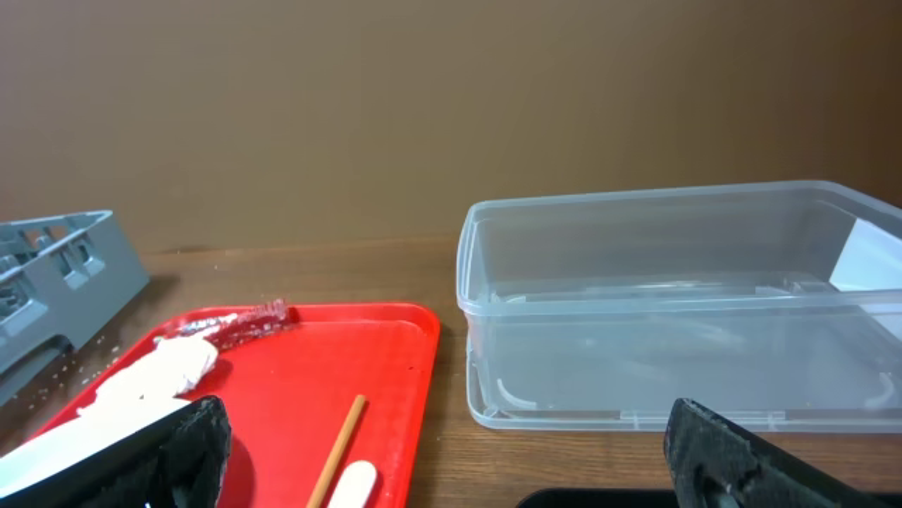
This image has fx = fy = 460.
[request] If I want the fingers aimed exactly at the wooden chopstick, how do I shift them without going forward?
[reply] 0.078 metres left, then 0.182 metres down.
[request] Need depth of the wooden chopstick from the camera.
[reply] About 0.290 metres.
